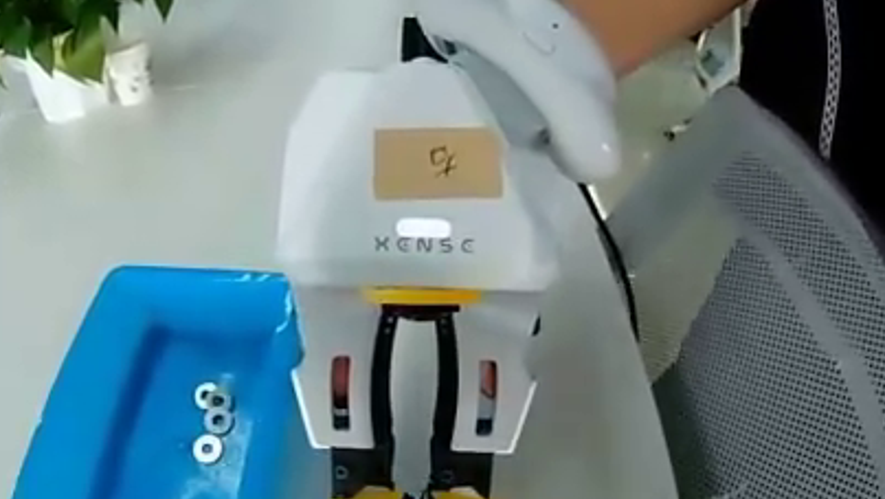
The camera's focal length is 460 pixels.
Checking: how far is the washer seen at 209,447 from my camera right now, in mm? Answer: 215 millimetres
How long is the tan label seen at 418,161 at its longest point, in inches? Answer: 1.0 inches
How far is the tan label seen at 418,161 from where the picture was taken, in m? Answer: 0.091 metres
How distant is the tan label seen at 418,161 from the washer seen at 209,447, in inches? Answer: 7.8 inches
